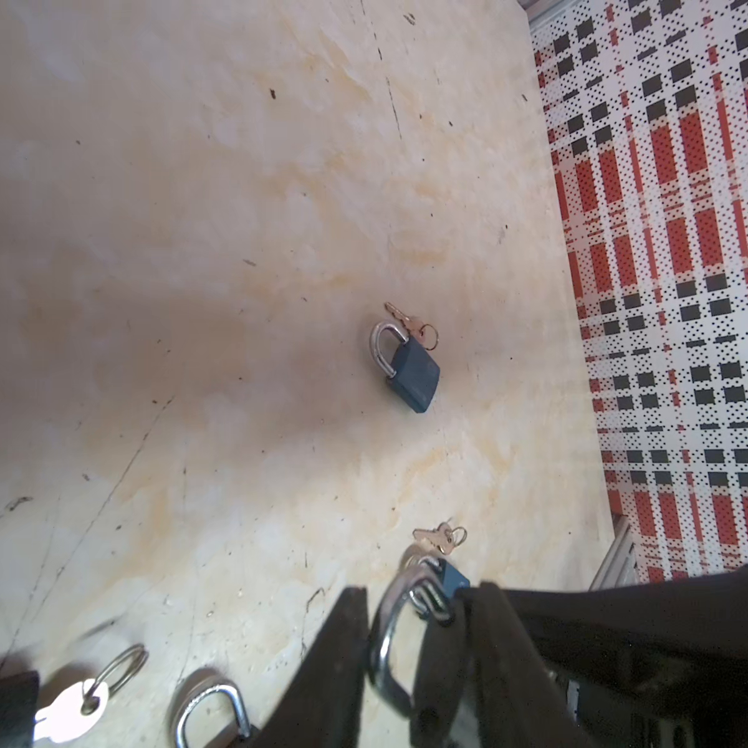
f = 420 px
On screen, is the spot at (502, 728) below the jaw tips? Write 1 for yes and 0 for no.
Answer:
1.
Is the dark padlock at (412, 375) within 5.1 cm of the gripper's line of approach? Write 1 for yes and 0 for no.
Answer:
1
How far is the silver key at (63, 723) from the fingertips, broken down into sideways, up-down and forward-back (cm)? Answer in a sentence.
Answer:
The arm brings its fingertips to the silver key at (63, 723) by translating the gripper 11.6 cm to the left, 7.1 cm down and 1.5 cm forward.
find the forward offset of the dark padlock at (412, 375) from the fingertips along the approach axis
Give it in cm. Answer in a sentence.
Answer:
The gripper's remaining advance to be level with the dark padlock at (412, 375) is 18.7 cm.
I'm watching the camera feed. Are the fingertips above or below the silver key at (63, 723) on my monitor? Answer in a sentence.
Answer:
The fingertips appear above the silver key at (63, 723) in the 2D image.
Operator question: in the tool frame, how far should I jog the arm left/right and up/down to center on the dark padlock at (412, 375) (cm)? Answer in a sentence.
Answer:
To line the gripper up with the dark padlock at (412, 375) in its own frame, it should move 0.1 cm to the left and 4.0 cm down.
